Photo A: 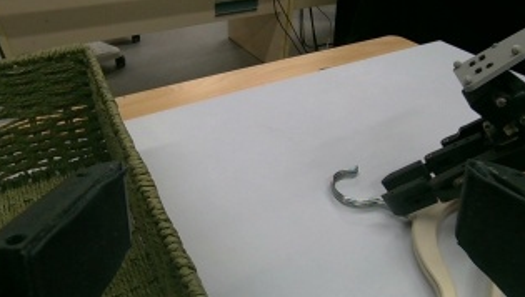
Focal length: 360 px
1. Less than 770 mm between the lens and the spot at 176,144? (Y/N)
Y.
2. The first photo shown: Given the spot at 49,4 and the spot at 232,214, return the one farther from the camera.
spot at 49,4
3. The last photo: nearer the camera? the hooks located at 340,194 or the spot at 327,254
spot at 327,254
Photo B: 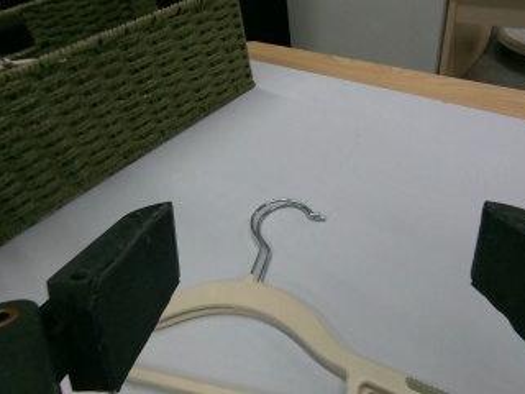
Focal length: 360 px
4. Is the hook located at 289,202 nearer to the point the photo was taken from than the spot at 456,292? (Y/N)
N.
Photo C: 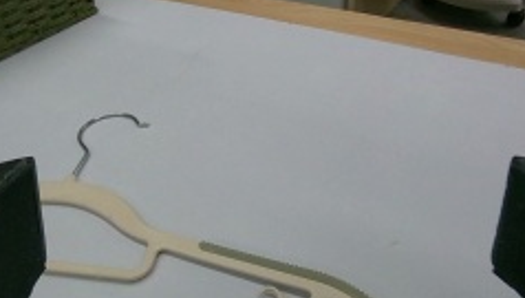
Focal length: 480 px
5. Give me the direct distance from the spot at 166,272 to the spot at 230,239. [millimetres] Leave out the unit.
40
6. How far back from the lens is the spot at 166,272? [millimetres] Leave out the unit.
253
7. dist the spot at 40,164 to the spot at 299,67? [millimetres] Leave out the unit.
223
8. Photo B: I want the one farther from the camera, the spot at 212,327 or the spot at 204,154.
spot at 204,154
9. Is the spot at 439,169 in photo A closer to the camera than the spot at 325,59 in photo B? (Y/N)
Y.
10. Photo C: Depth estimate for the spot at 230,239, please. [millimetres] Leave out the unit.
269
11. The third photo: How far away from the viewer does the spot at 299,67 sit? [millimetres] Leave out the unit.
417
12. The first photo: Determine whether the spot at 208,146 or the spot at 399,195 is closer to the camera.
spot at 399,195
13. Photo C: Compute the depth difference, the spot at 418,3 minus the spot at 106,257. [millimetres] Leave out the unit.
1673
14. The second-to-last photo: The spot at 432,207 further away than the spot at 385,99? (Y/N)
N.
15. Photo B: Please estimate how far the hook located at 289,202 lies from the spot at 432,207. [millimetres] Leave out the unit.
112
